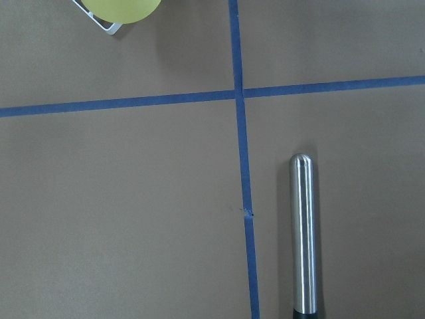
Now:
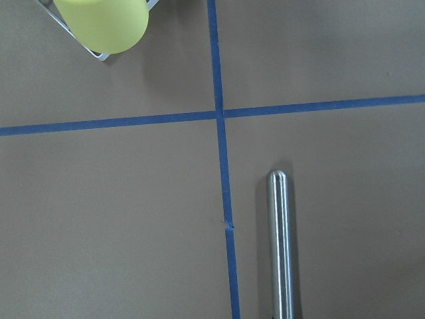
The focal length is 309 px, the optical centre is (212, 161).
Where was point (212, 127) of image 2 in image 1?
[231, 108]
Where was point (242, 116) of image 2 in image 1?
[263, 96]
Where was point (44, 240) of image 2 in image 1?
[51, 228]
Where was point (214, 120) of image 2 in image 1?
[233, 100]
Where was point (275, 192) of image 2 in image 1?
[299, 178]
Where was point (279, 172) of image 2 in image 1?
[304, 156]
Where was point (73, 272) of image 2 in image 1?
[83, 262]
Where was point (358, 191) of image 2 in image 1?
[386, 177]
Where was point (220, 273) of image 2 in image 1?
[238, 263]
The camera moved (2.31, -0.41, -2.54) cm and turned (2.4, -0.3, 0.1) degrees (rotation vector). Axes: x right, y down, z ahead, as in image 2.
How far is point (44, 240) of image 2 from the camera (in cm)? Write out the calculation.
Same point in image 1: (51, 228)
Lens distortion: small
Without the rotation = (51, 228) rotated by (-2.4, 0.3, -0.1) degrees = (52, 242)
Disparity in x = 52 - 44 = 8 px, too small to triangulate
Estimated depth ~ 37.6 cm
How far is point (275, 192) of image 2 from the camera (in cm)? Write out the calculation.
Same point in image 1: (299, 178)
Lens distortion: small
Without the rotation = (299, 178) rotated by (-2.4, 0.3, -0.1) degrees = (301, 191)
Disparity in x = 301 - 275 = 26 px
Pixels from centre = 301 - 212 = 89 px
Depth = (focal length * move right - pixels from centre * move ahead) / disparity = (309 * 2.31 - 89 * (-2.54)) / 26 = (713.79 - (-226.06)) / 26 = 939.85 / 26 = 36.1 cm
